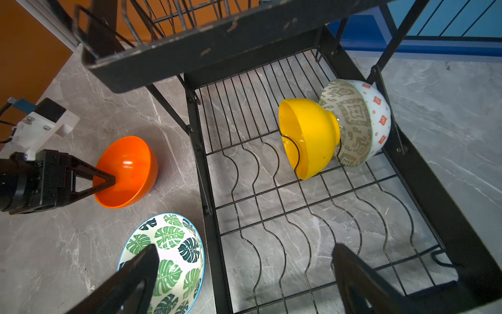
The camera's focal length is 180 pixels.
Given that the yellow bowl at (309, 124) won't move, must the orange bowl at (127, 159) go left or right to reach it?
(1) left (2) right
Answer:
(2) right
With the dish rack at (243, 80) as the goal, is the required motion of the orange bowl at (127, 159) to the left or to the right in the image?
(1) left (2) right
Answer:
(2) right
fingertips short of the yellow bowl at (309, 124) after moving the gripper 0.087 m forward?
(1) No (2) Yes
Answer:
(2) Yes
Which side is the grey-green patterned bowl at (168, 230) on compared to the yellow bowl at (309, 124) in the image, right or left?
(1) left (2) right
Answer:
(1) left
Which vertical direction in the frame gets the dish rack at (243, 80) over to the grey-green patterned bowl at (168, 230)?
(1) up (2) down
Answer:
(2) down
Judging by depth from the camera, is the yellow bowl at (309, 124) closer or farther than the dish rack at (243, 80)?
(1) farther (2) closer
Answer:
(2) closer
